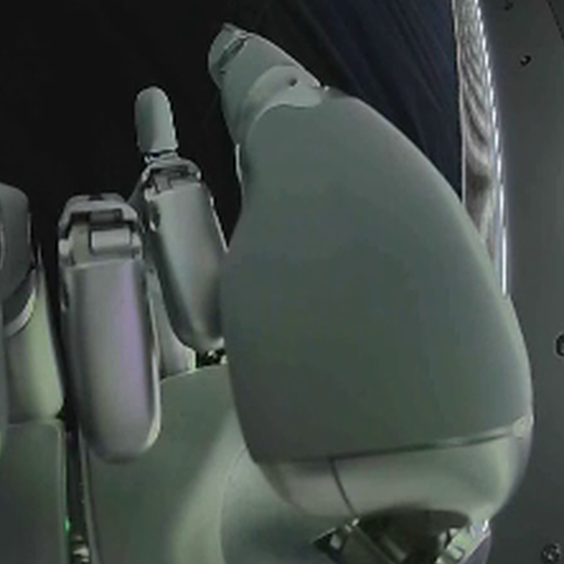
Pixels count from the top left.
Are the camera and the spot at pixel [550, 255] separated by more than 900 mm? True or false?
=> True
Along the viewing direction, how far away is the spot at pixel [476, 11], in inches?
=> 98.1 in
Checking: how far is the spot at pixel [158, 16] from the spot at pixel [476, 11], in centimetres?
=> 323.3 cm
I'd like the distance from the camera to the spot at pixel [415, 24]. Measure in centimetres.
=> 169.1 cm
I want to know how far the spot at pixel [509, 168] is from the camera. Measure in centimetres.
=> 180.1 cm
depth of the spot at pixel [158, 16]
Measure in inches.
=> 22.1 in
